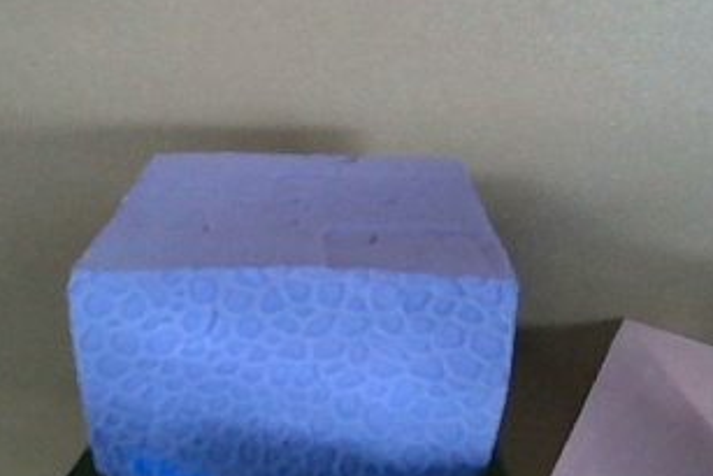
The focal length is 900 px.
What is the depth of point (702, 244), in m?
0.225
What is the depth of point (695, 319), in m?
0.230
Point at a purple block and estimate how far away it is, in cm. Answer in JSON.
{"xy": [700, 437], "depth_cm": 18.0}
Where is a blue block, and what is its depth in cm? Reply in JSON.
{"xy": [296, 321], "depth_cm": 11.8}
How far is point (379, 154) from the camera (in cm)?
21.1
